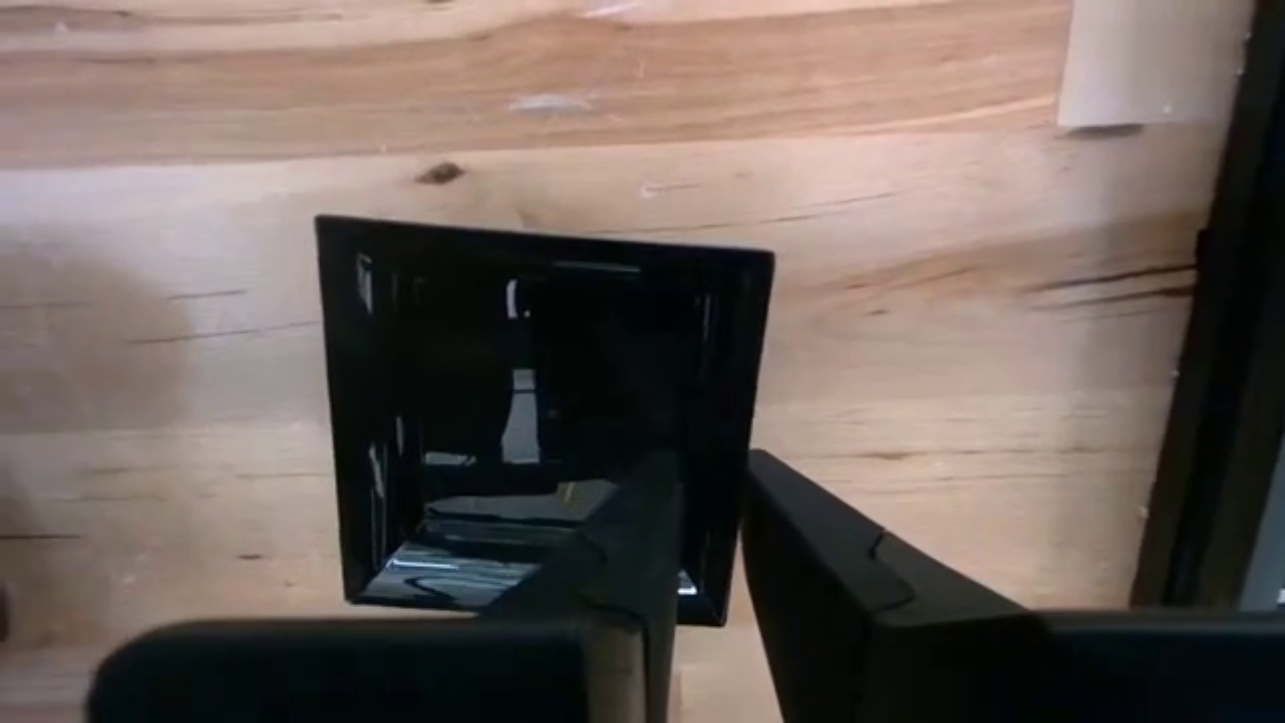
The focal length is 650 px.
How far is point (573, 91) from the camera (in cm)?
10.1
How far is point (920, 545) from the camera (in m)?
0.125
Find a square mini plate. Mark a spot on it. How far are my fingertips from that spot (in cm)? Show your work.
Where the fingertips would meet: at (718, 473), depth ≈ 10.9 cm
Square mini plate: at (543, 358), depth ≈ 10.3 cm
Ahead = object depth - fingertip depth = 10.3 - 10.9 = -0.6 cm
Right of the fingertips ≈ -2.8 cm
Down from the fingertips ≈ -1.9 cm
Straight-line distance = √(ahead² + right² + down²) = √((-0.6)² + (-2.8)² + (-1.9)²) = 3.4 cm
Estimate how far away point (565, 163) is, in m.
0.104
